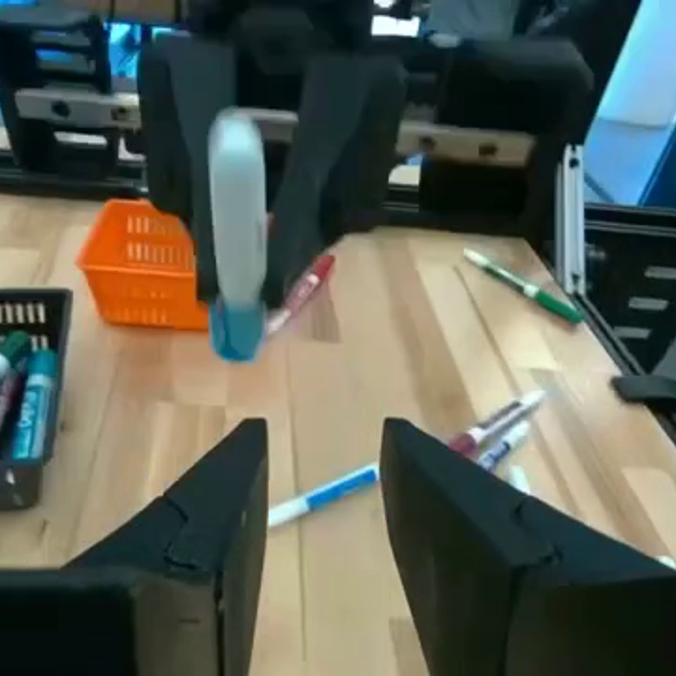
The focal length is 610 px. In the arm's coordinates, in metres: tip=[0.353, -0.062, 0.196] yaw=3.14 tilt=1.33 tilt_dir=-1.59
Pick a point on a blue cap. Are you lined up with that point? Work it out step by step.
Blue cap: pixel (235, 333)
Going straight down, the gripper lands: below the picture
Offset right in the picture ≈ -0.019 m
Offset up in the picture ≈ 0.051 m
Picture right, in the arm's axes = (cos(yaw), sin(yaw)) = (cos(3.14), sin(3.14)) = (-1.000, 0.002)
Picture up, in the arm's axes = (-sin(yaw), cos(yaw)) = (-0.002, -1.000)
Move = offset right * picture right + offset up * picture up = -0.019 * (-1.000, 0.002) + 0.051 * (-0.002, -1.000) = (0.019, -0.051) m
Target = tip + move = (0.353, -0.062) + (0.019, -0.051) = (0.372, -0.113) m
Distance to move = sqrt(0.019^2 + (-0.051)^2) = 0.054 m
Lined up (within 0.02 m)? 0.054 >= 0.02, so no
